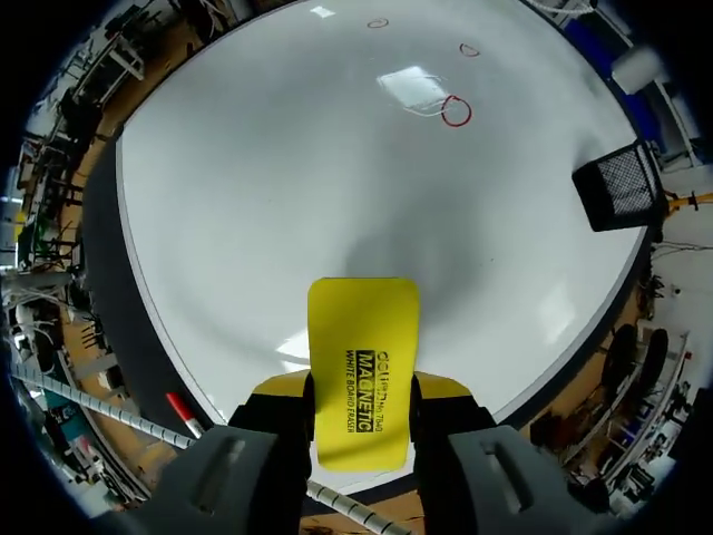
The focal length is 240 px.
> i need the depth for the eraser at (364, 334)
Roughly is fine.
About 4 inches
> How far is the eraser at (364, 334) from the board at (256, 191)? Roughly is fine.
About 5 inches
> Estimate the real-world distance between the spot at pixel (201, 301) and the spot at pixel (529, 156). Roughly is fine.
About 13 inches
